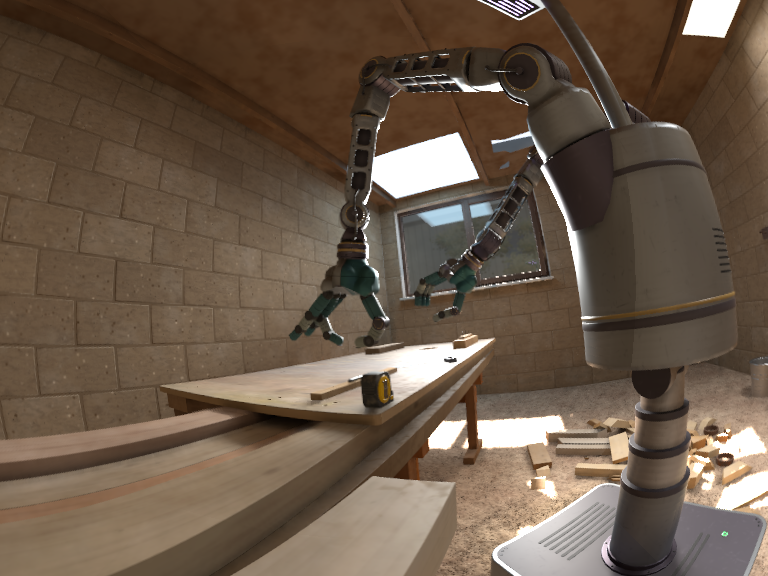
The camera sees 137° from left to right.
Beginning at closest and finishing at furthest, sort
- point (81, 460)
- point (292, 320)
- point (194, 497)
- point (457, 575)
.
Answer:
1. point (194, 497)
2. point (81, 460)
3. point (457, 575)
4. point (292, 320)

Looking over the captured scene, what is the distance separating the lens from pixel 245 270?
212.3 centimetres

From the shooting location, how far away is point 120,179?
1.279 metres

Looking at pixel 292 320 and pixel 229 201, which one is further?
pixel 292 320

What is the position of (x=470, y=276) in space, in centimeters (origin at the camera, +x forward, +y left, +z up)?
(114.8, -31.8, 4.2)

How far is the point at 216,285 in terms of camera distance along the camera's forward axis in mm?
1876

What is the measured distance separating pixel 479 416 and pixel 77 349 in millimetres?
3037

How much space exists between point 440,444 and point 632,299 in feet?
6.881

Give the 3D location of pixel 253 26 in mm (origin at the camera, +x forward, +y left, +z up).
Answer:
(1278, 738, 1478)

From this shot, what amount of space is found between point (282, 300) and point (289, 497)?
7.368ft

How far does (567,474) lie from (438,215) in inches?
199.08

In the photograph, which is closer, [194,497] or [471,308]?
[194,497]

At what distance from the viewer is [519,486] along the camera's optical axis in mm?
1333

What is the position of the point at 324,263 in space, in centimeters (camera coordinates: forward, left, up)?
(302.7, 57.0, 23.5)

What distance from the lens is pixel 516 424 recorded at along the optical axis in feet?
7.564

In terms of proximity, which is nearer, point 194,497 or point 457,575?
point 194,497

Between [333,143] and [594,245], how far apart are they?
267.9 cm

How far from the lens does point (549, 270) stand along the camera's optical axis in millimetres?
3370

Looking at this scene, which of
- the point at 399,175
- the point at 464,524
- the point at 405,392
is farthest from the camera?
the point at 399,175

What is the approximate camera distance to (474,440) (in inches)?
73.15

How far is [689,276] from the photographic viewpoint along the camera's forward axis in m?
0.334

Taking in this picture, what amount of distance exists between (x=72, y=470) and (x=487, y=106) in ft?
9.808

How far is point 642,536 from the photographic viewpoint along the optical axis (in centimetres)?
36.3
